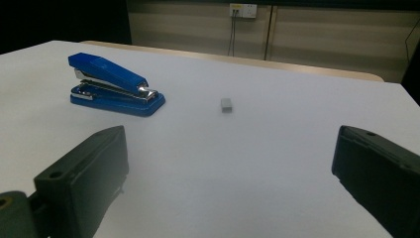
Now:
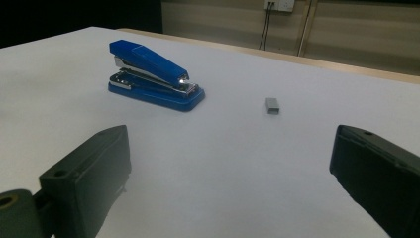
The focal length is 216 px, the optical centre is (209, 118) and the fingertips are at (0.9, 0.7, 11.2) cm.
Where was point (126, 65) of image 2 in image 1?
[87, 77]
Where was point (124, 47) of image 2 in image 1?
[83, 59]
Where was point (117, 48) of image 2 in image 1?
[76, 60]
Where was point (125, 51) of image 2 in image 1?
[84, 63]
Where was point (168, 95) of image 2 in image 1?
[129, 103]
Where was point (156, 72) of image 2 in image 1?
[115, 82]
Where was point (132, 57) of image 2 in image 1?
[92, 69]
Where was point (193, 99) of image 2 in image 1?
[153, 104]
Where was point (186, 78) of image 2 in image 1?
[146, 86]
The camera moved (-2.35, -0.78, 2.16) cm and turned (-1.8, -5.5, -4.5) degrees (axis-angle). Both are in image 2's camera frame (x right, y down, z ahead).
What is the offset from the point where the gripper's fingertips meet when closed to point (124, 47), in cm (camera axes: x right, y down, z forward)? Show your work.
In image 1: (83, 59)
Lens distortion: small
Without the rotation = (83, 59) rotated by (1.8, 5.5, 4.5) degrees = (113, 46)
Parallax in x = 113 - 124 = -11 px
Pixels from centre = 113 - 209 = -96 px
Depth = (focal length × move right - pixels from centre × move ahead) / parallax = (216 × (-2.35) - (-96) × 2.16) / (-11) = (-507.6 - (-207.36)) / (-11) = -300.24 / (-11) = 27.3 cm
Right of the camera = (x - centre x) × depth / focal length = (124 - 209) × 27.3 / 216 = -10.7 cm
Down from the camera = (y - centre y) × depth / focal length = (47 - 118) × 27.3 / 216 = -9.0 cm
Offset = (right, down, depth) - fingertips = (-10.7, -9.0, 27.3) - (0.9, 0.7, 11.2) = (-11.6, -9.7, 16.1) cm
Would the fingertips close on that exact spot? no
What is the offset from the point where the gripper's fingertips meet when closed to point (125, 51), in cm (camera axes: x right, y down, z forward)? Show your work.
In image 1: (84, 63)
Lens distortion: small
Without the rotation = (84, 63) rotated by (1.8, 5.5, 4.5) degrees = (114, 50)
Parallax in x = 114 - 125 = -11 px
Pixels from centre = 114 - 209 = -95 px
Depth = (focal length × move right - pixels from centre × move ahead) / parallax = (216 × (-2.35) - (-95) × 2.16) / (-11) = (-507.6 - (-205.2)) / (-11) = -302.4 / (-11) = 27.5 cm
Right of the camera ≈ -10.8 cm
Down from the camera ≈ -8.7 cm
Offset = (right, down, depth) - fingertips = (-10.8, -8.7, 27.5) - (0.9, 0.7, 11.2) = (-11.7, -9.4, 16.3) cm
Would the fingertips close on that exact spot? no
